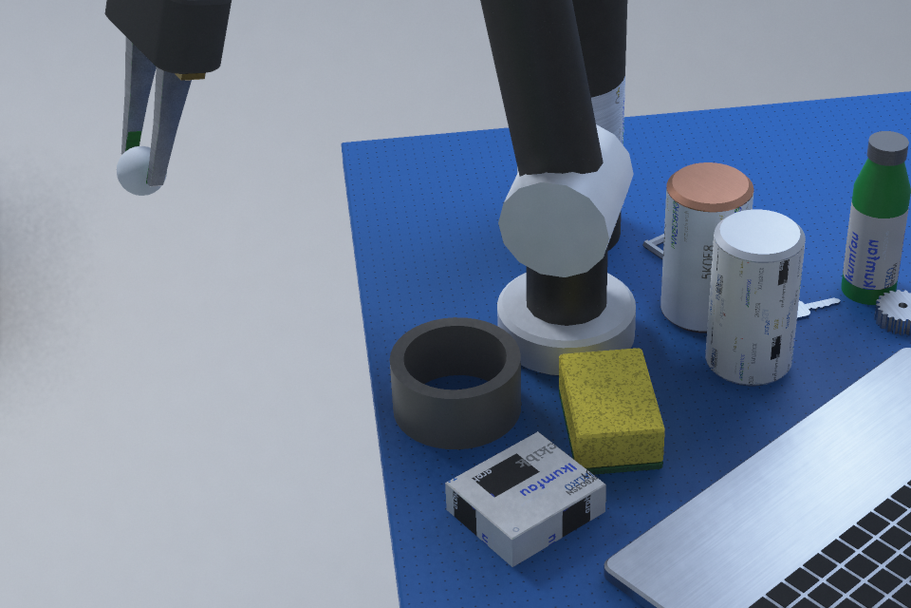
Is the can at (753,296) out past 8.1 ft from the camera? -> nope
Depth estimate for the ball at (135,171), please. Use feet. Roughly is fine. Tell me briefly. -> Estimated at 4 ft.
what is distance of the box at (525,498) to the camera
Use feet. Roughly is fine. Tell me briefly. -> 4 ft.
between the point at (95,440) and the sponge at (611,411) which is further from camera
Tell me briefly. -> The point at (95,440), by depth.
